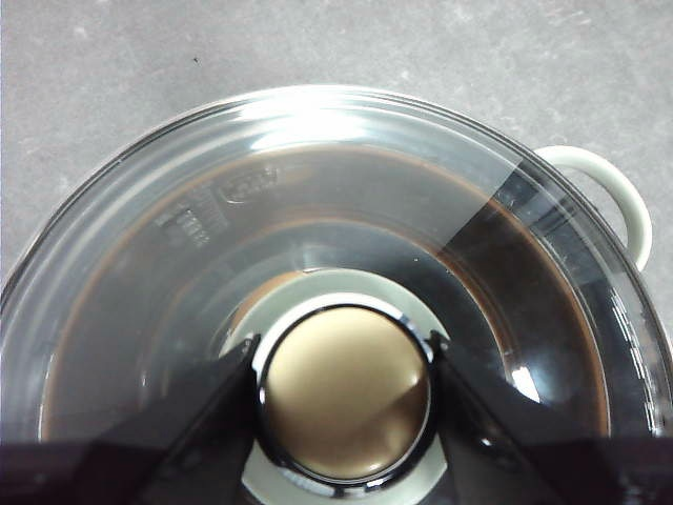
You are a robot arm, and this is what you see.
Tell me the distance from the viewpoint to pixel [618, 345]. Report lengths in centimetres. 18 centimetres
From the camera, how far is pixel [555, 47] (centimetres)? 38 centimetres
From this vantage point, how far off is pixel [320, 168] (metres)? 0.19 metres
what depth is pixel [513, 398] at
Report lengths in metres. 0.09 metres
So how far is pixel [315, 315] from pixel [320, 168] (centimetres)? 9 centimetres
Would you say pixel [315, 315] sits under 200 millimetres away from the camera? Yes
